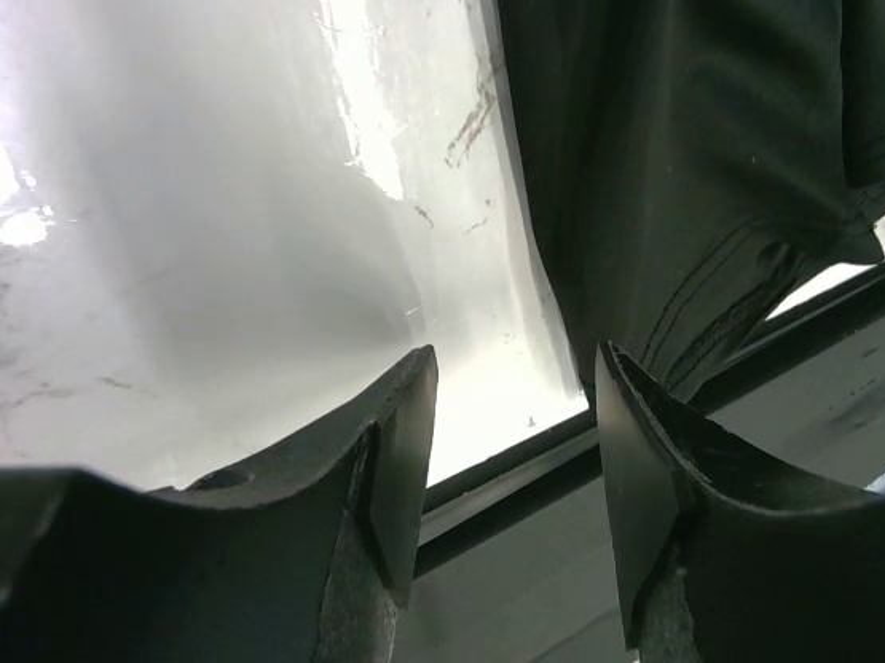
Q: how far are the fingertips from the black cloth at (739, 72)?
Something like 9.6 centimetres.

